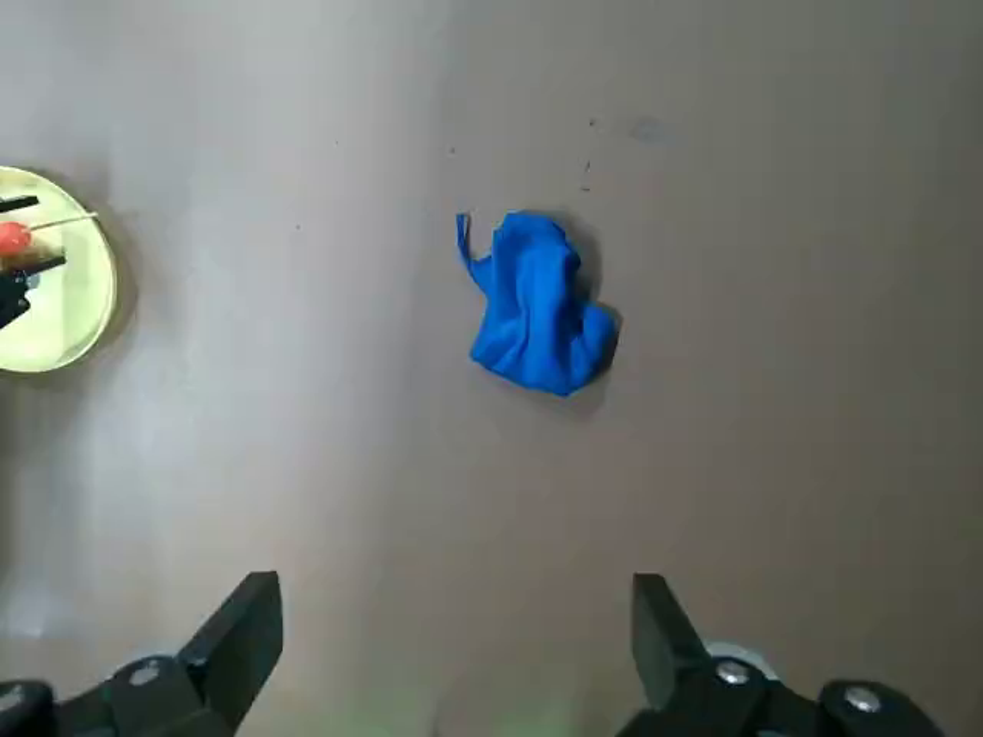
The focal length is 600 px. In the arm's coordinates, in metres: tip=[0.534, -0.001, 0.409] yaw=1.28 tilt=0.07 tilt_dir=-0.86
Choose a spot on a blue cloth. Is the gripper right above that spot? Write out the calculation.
Blue cloth: at (544, 338)
Going straight down, the gripper lands at: (501, 357)
Offset right in the picture ≈ 0.037 m
Offset up in the picture ≈ 0.018 m
Picture right, in the arm's axes = (cos(yaw), sin(yaw)) = (cos(1.28), sin(1.28)) = (0.287, 0.958)
Picture up, in the arm's axes = (-sin(yaw), cos(yaw)) = (-0.958, 0.287)
Move = offset right × picture right + offset up × picture up = 0.037 × (0.287, 0.958) + 0.018 × (-0.958, 0.287) = (-0.007, 0.041) m
New position = tip + move = (0.534, -0.001) + (-0.007, 0.041) = (0.527, 0.040) m
Distance to move = √((-0.007)² + 0.041²) = 0.042 m
Lined up (within 0.02 m)? 0.042 ≥ 0.02, so no
